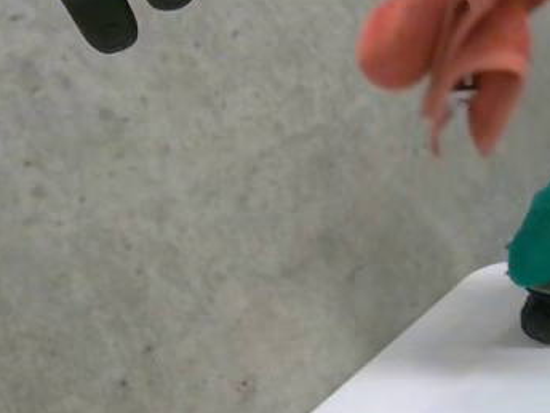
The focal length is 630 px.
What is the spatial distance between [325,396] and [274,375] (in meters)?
0.079

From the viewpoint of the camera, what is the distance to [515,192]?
1052 millimetres

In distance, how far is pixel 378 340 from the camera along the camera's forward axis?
82.4cm

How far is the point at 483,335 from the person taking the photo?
712 millimetres

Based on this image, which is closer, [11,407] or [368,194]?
[11,407]

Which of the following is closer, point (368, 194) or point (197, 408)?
point (197, 408)

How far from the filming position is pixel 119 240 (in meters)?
0.657

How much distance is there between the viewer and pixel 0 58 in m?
0.621

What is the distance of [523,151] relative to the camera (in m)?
1.085

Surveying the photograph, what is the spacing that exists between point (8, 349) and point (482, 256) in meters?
0.682

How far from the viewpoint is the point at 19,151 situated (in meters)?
0.618

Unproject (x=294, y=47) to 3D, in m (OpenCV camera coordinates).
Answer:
(0.028, -0.209, 0.824)

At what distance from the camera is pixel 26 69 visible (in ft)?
2.079

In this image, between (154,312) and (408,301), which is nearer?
(154,312)

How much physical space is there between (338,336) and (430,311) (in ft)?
0.524

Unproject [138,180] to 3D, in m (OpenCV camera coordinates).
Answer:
(-0.140, -0.028, 0.677)

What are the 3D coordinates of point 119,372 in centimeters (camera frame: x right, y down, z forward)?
(-14.9, 16.0, 63.5)

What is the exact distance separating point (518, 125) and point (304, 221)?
52.8cm

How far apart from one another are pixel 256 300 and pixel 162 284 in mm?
115

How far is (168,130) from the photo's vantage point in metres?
0.706

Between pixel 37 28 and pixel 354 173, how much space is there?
416 mm

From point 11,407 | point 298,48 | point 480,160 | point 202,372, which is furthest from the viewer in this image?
point 480,160

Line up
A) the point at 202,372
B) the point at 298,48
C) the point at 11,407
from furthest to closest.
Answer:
the point at 298,48
the point at 202,372
the point at 11,407
